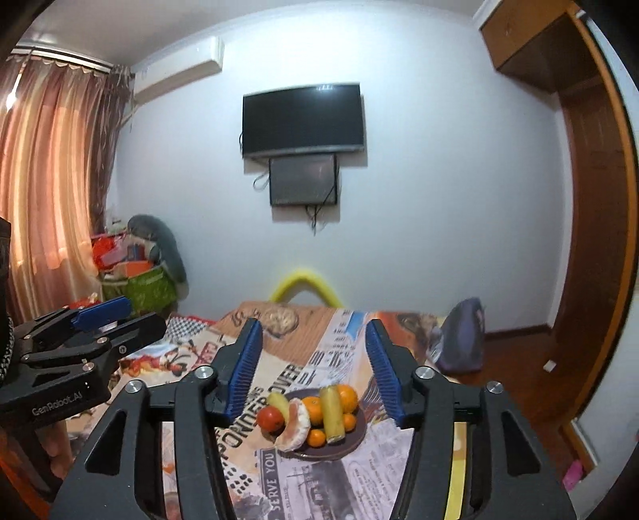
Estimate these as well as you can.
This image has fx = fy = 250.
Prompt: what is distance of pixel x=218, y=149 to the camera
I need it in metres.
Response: roughly 1.447 m

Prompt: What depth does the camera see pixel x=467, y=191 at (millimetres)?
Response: roughly 1275 mm

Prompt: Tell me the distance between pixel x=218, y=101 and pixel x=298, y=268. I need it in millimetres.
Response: roughly 1306 mm

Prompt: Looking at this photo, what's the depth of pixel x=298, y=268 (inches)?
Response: roughly 61.6 in

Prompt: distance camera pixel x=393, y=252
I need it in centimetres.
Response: roughly 144.9 cm

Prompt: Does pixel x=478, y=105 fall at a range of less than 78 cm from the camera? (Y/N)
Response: N

